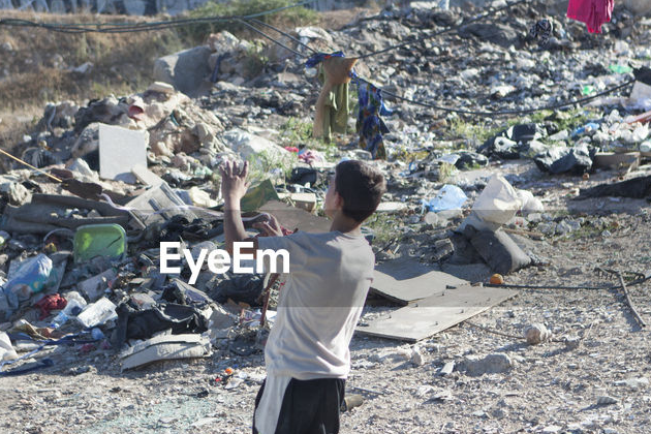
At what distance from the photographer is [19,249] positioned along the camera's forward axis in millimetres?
7830

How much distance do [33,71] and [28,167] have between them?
7.04 meters

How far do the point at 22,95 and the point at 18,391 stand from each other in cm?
1043

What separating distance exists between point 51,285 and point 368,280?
4.72 meters

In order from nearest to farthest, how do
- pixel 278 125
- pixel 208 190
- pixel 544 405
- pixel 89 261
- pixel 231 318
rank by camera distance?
pixel 544 405 < pixel 231 318 < pixel 89 261 < pixel 208 190 < pixel 278 125

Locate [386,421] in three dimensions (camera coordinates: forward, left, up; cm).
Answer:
(468, -29, -95)

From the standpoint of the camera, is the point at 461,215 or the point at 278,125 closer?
the point at 461,215

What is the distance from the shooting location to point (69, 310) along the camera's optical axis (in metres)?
6.70

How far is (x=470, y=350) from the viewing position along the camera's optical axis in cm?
555

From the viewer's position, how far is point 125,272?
7171 mm

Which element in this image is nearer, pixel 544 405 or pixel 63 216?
pixel 544 405

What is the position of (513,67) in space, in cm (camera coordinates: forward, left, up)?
(1357, -250, 199)

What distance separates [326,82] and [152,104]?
12.5 feet

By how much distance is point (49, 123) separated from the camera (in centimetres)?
1161

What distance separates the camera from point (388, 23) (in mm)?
15081

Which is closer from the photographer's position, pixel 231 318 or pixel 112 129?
pixel 231 318

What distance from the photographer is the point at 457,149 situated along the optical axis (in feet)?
34.3

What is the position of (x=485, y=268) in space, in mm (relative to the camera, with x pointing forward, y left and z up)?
(6986, -1104, -356)

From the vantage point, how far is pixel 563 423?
4489mm

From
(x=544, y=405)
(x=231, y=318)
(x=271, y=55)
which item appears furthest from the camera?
(x=271, y=55)

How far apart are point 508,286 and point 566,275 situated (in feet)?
1.43

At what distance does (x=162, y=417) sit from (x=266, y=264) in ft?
7.73

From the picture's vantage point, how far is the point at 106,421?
4952mm
